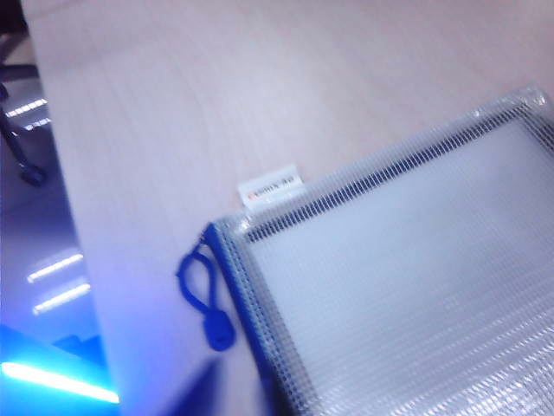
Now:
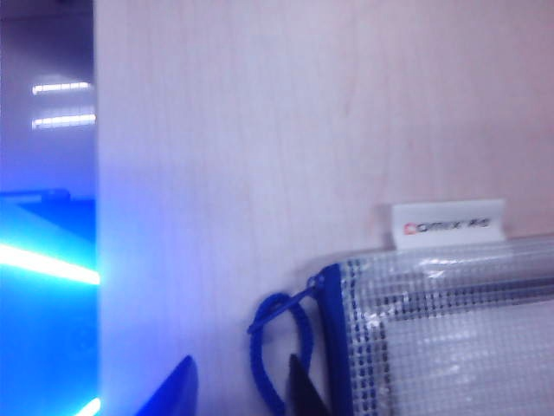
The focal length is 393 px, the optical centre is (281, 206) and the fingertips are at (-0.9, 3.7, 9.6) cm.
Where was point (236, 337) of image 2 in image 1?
[172, 284]
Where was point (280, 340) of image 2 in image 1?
[197, 278]
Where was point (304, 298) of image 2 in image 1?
[200, 247]
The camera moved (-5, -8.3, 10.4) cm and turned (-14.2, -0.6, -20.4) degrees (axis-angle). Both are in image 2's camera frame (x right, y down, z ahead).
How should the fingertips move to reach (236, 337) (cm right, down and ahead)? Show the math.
Same point in image 1: (172, 284)
Lens distortion: small
Corrected for the turn = (172, 284) rotated by (14.2, 0.6, 20.4) degrees = (174, 146)
Shift in y = 146 - 337 = -191 px
Pixels from centre = 146 - 206 = -60 px
Depth = (focal length · move down - pixels from centre · move ahead) / shift = (393 · (-8.3) - (-60) · 10.4) / (-191) = (-3261.9 - (-624)) / (-191) = -2637.9 / (-191) = 13.8 cm
Right of the camera = (x - centre x) · depth / focal length = (236 - 281) · 13.8 / 393 = -1.6 cm
Down from the camera = (y - centre y) · depth / focal length = (337 - 206) · 13.8 / 393 = 4.6 cm
Offset = (right, down, depth) - fingertips = (-1.6, 4.6, 13.8) - (-0.9, 3.7, 9.6) = (-0.7, 0.9, 4.2) cm
Between the fingers? no
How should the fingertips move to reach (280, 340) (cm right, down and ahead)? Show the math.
Same point in image 1: (197, 278)
Lens distortion: small
Corrected for the turn = (197, 278) rotated by (14.2, 0.6, 20.4) degrees = (199, 149)
Shift in y = 149 - 340 = -191 px
Pixels from centre = 149 - 206 = -57 px
Depth = (focal length · move down - pixels from centre · move ahead) / shift = (393 · (-8.3) - (-57) · 10.4) / (-191) = (-3261.9 - (-592.8)) / (-191) = -2669.1 / (-191) = 14.0 cm
Right of the camera = (x - centre x) · depth / focal length = (280 - 281) · 14.0 / 393 = 0.0 cm
Down from the camera = (y - centre y) · depth / focal length = (340 - 206) · 14.0 / 393 = 4.8 cm
Offset = (right, down, depth) - fingertips = (0.0, 4.8, 14.0) - (-0.9, 3.7, 9.6) = (0.9, 1.1, 4.4) cm
Between the fingers? no
